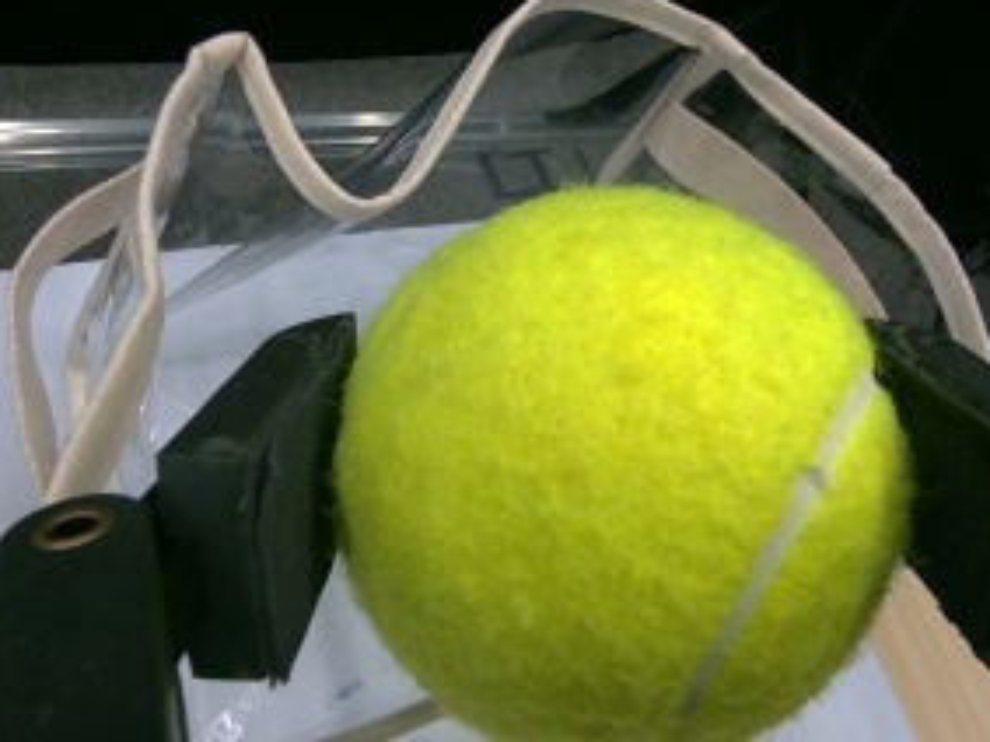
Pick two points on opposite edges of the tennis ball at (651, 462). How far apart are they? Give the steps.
Physical span ≈ 6.0 cm
Edge pixels: (337, 462), (907, 462)
Apparent span = 907 - 337 = 570 px
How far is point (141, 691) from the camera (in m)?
0.05
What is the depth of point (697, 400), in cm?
6.8
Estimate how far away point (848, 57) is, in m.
1.35
